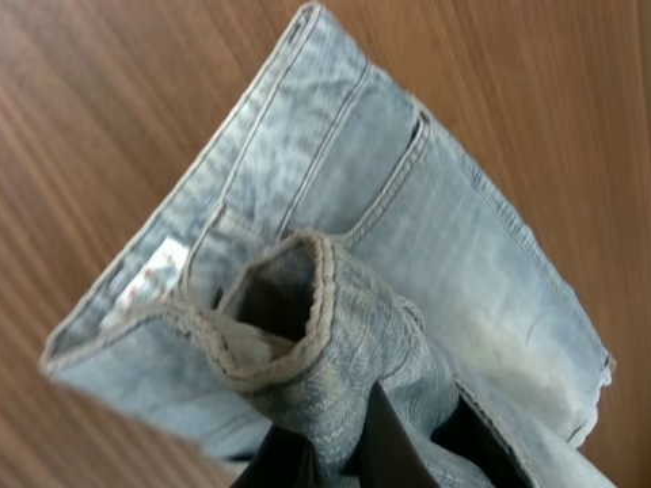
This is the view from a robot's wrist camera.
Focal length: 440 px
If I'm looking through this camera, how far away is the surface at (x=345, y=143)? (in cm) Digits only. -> 24.9
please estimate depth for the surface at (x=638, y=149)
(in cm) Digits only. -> 46.2
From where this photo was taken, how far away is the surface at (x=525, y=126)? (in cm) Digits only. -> 34.7
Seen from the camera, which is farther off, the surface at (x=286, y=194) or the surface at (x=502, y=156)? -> surface at (x=502, y=156)
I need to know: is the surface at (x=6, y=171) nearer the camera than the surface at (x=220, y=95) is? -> Yes
